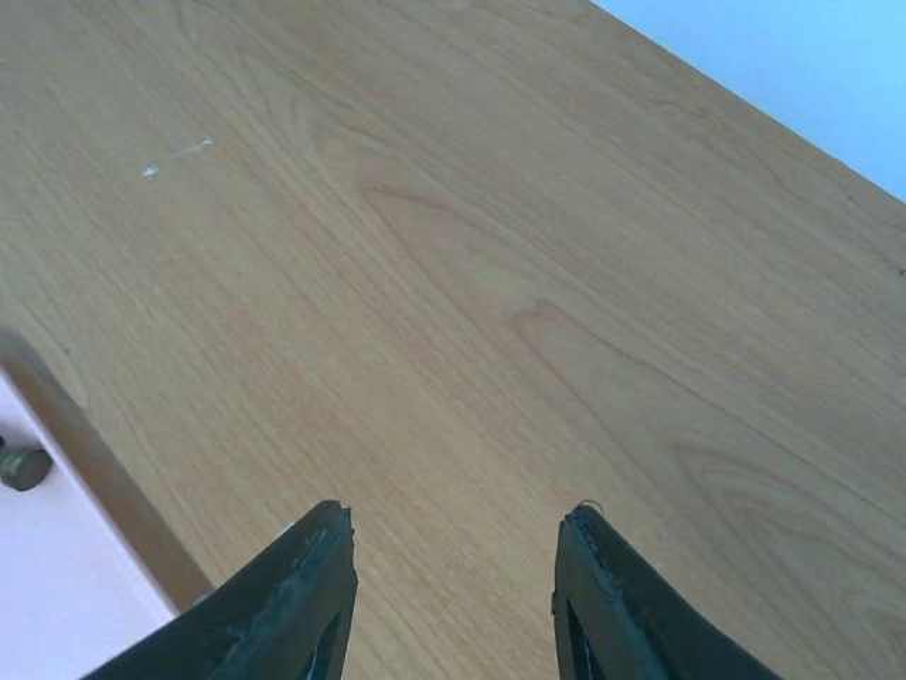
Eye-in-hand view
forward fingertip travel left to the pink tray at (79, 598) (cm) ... 6.9
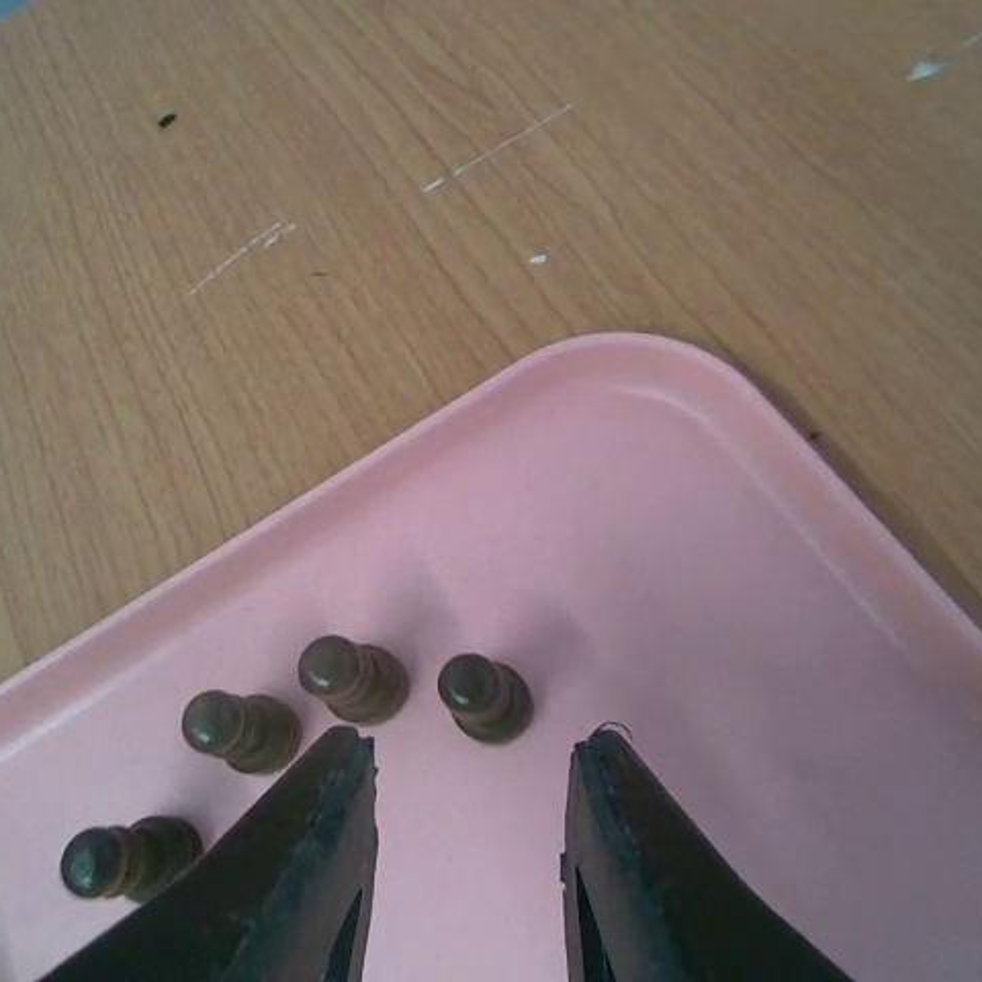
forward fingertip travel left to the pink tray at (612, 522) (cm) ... 7.4
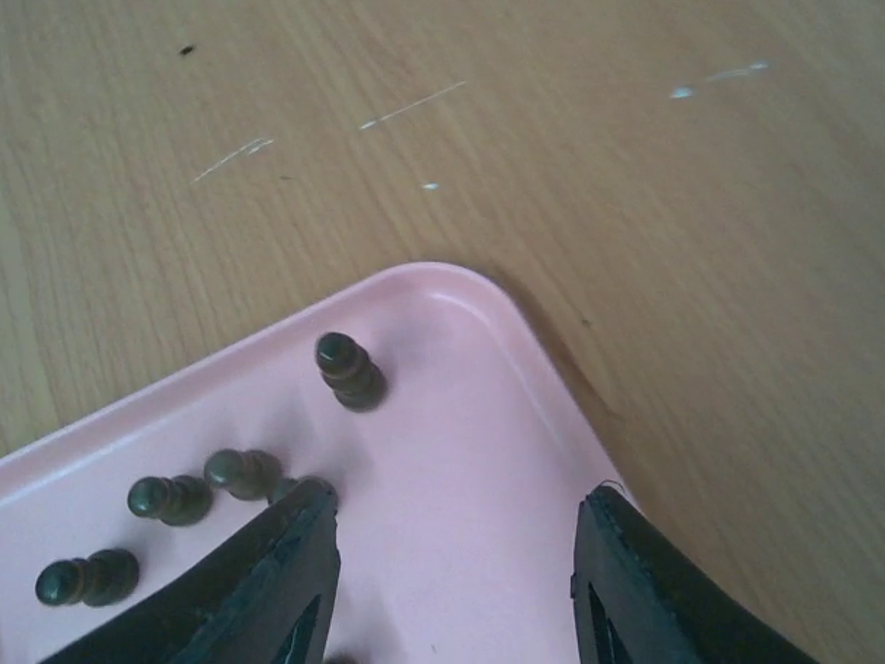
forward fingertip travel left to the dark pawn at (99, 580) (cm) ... 3.7
